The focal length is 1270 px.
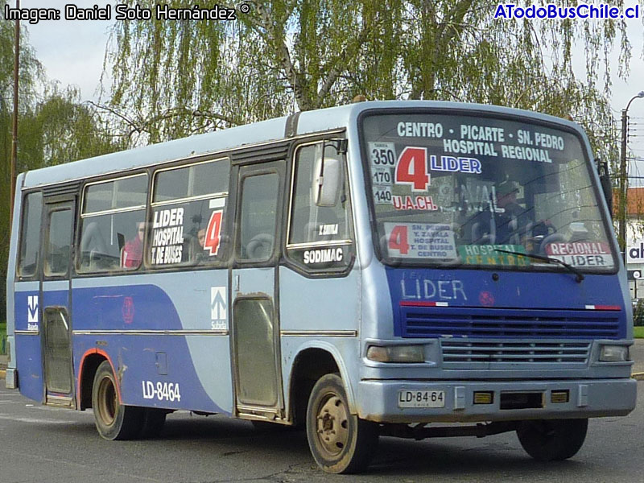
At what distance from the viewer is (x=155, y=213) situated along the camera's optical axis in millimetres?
12430

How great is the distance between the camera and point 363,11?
21594mm

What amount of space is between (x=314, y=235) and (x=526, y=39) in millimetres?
13434

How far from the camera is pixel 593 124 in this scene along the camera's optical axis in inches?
899

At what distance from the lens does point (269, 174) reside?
10.7m

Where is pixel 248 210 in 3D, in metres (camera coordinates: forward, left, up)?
(10.90, 0.63, 0.27)

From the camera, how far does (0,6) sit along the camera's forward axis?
4500 cm

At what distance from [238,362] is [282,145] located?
189cm

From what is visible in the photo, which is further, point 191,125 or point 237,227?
point 191,125

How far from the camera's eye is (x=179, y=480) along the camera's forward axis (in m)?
9.73

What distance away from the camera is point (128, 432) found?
13070 millimetres

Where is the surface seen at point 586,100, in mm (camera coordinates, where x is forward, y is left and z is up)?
(22672, -4728, 2526)

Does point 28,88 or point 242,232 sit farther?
point 28,88

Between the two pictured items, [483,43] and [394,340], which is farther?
[483,43]

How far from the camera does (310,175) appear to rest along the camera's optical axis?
33.0 feet

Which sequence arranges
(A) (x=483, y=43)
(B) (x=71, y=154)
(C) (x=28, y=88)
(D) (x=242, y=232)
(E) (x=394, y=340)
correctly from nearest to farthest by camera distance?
(E) (x=394, y=340)
(D) (x=242, y=232)
(A) (x=483, y=43)
(B) (x=71, y=154)
(C) (x=28, y=88)

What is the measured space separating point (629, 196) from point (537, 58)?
4.41m

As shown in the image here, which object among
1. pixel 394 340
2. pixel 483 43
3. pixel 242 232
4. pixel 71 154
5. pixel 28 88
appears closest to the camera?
pixel 394 340

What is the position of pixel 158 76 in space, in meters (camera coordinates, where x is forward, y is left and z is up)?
(23.81, 3.06, 3.09)

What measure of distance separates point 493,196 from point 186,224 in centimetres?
334

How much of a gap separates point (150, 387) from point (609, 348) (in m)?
4.68

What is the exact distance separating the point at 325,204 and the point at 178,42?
14792 mm

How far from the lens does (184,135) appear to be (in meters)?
22.8
